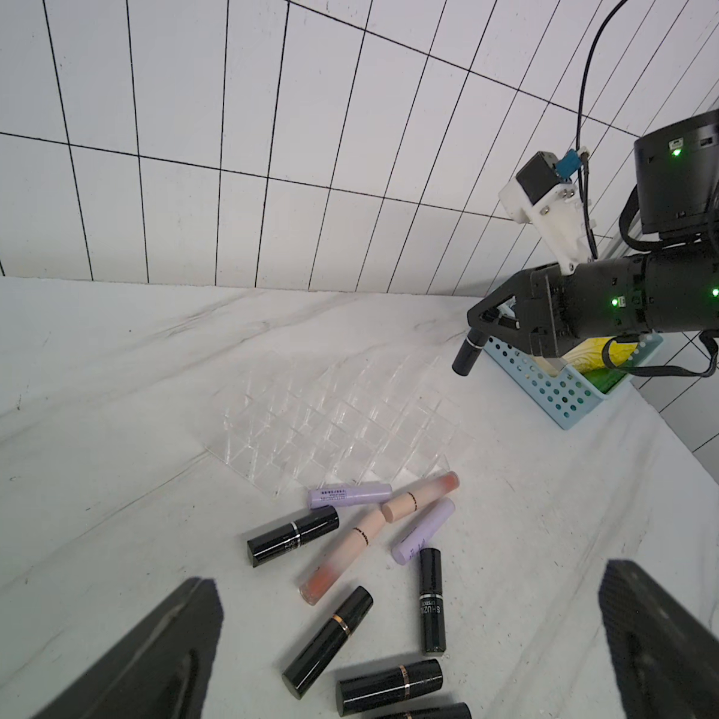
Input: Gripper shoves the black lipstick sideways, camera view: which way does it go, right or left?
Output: right
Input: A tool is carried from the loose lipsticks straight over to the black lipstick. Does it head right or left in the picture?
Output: right
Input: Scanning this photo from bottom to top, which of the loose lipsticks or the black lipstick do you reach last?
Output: the black lipstick
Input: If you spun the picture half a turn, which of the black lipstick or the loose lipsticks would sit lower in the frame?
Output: the black lipstick
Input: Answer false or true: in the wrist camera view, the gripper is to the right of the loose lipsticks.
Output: true
